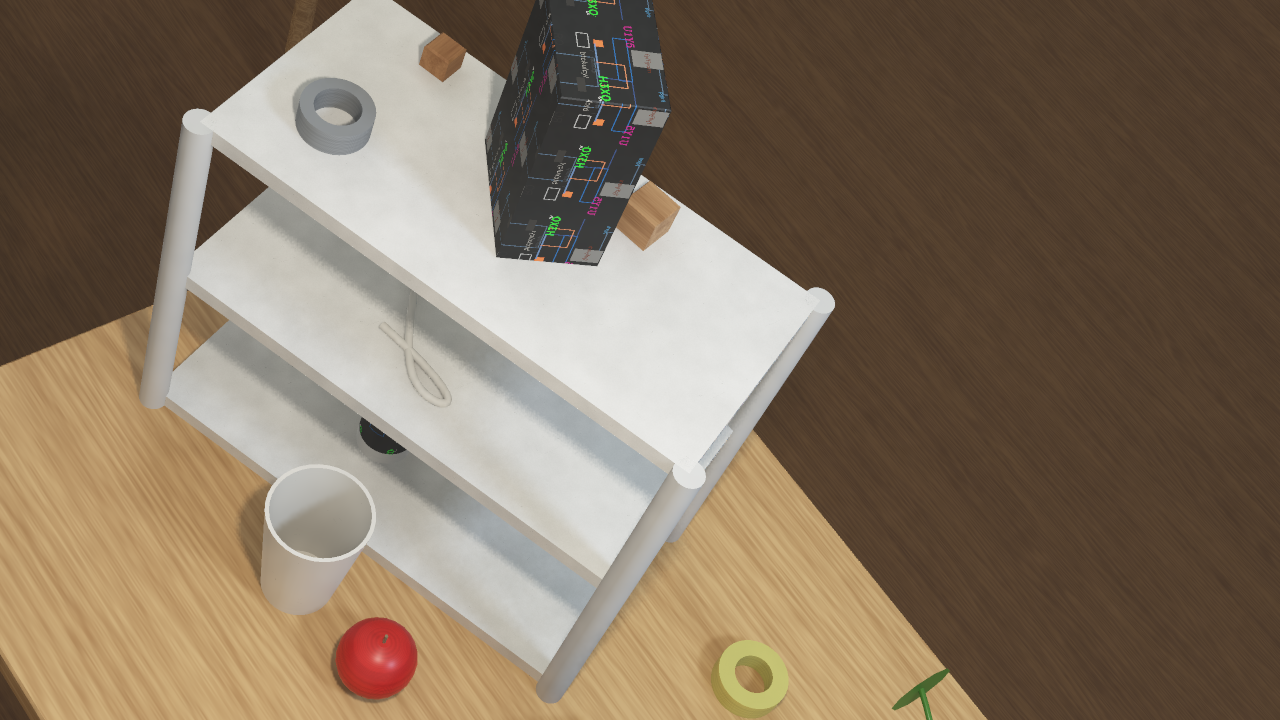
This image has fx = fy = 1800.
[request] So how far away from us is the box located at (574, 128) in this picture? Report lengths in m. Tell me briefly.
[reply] About 1.08m from the camera.
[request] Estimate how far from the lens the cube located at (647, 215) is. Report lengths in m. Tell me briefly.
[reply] Looks like 1.20m.
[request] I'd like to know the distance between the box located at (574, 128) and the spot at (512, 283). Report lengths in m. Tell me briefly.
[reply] About 0.13m, straight-line.
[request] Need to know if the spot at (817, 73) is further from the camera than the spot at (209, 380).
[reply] yes
